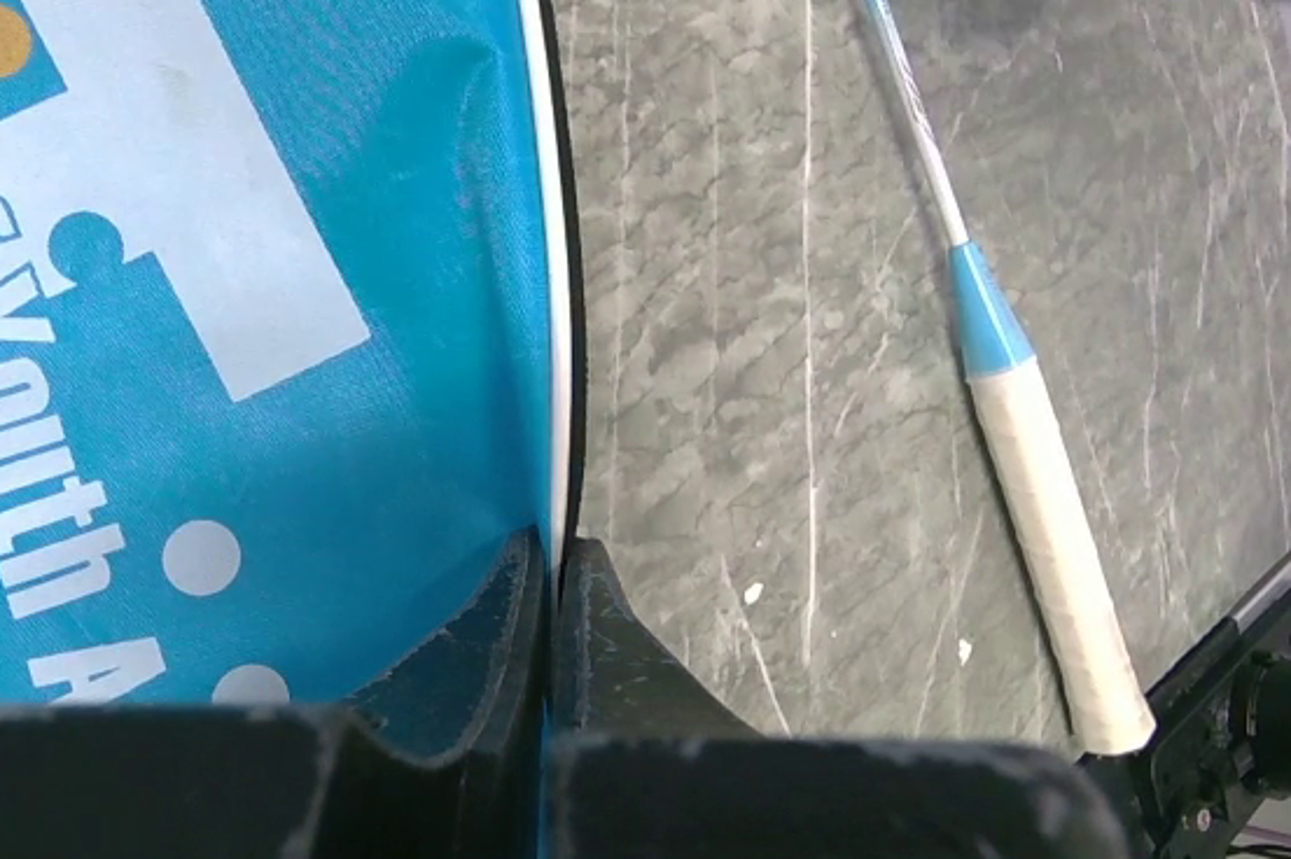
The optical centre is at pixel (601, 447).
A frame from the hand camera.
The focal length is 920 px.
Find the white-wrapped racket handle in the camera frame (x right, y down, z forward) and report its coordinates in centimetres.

(19.8, 10.4, 35.2)

